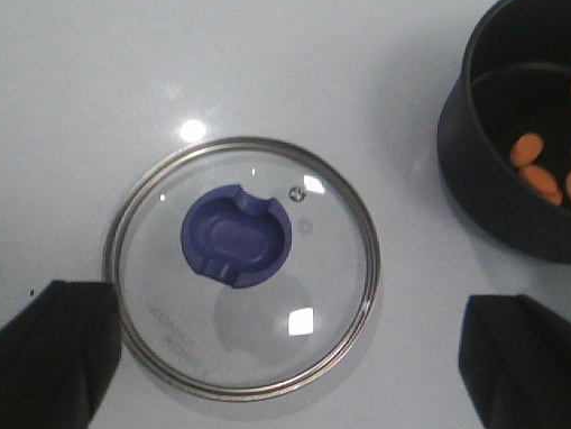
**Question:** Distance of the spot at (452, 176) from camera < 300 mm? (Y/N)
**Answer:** N

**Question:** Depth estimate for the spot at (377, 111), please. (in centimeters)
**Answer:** approximately 39 cm

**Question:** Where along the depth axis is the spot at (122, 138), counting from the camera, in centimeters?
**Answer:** approximately 38 cm

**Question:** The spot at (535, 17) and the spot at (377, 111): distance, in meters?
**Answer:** approximately 0.11 m

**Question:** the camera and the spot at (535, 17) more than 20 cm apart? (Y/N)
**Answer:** Y

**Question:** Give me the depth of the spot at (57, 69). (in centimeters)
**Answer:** approximately 40 cm

